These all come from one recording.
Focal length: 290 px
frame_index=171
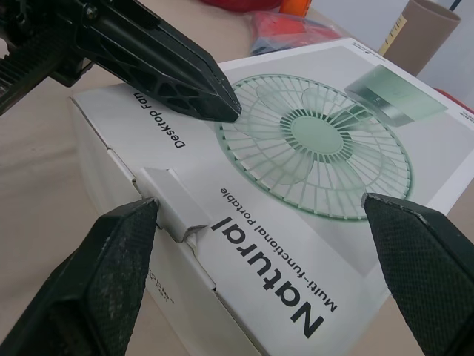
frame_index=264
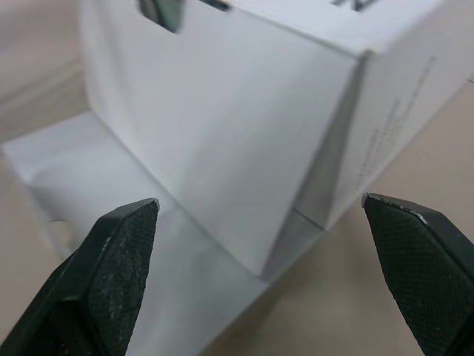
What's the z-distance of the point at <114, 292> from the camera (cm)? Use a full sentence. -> The depth of the point at <114, 292> is 6.5 cm.
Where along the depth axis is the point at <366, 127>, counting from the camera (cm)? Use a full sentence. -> Measured from the camera, the point at <366, 127> is 8.3 cm away.
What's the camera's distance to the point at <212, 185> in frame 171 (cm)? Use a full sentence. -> The point at <212, 185> in frame 171 lies at roughly 12.0 cm from the camera.
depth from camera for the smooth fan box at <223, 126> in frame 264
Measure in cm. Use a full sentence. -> The range from the camera to the smooth fan box at <223, 126> in frame 264 is 9.2 cm.
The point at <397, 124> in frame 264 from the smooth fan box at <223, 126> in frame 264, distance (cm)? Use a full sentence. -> Going straight from the point at <397, 124> in frame 264 to the smooth fan box at <223, 126> in frame 264 covers 6.6 cm.
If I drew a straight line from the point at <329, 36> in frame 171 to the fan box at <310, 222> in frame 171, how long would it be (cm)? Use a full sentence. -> The distance separating the point at <329, 36> in frame 171 and the fan box at <310, 222> in frame 171 is roughly 39.2 cm.
